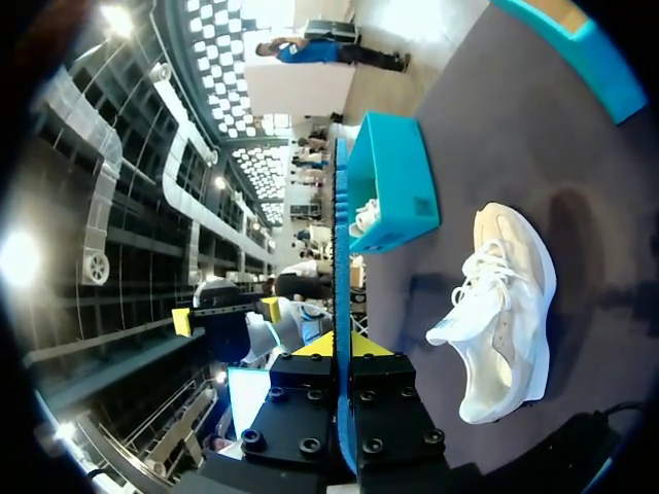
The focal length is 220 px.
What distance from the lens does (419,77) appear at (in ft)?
5.244

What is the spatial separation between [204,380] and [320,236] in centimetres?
660.5

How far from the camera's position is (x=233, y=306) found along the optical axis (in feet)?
0.837

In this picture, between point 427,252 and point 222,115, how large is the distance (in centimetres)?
742.1

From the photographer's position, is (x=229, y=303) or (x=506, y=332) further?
(x=229, y=303)

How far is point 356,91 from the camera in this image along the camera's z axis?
3.900 m

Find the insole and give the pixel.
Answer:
(339, 268)

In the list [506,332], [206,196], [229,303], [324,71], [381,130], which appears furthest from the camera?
[206,196]

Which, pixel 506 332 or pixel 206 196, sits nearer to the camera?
pixel 506 332

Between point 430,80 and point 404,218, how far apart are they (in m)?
1.987

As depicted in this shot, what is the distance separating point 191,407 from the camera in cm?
388.0

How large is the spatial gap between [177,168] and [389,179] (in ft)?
21.011

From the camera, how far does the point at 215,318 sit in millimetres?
236

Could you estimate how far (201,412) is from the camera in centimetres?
418.7

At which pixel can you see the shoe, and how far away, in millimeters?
(501, 310), 168 millimeters

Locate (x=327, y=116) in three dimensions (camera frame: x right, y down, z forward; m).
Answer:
(-0.474, -4.045, 5.518)

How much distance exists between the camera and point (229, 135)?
592.2cm

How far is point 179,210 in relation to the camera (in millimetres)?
4615

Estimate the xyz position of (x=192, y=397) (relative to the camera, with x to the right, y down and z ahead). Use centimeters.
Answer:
(-466.8, 445.2, 429.2)
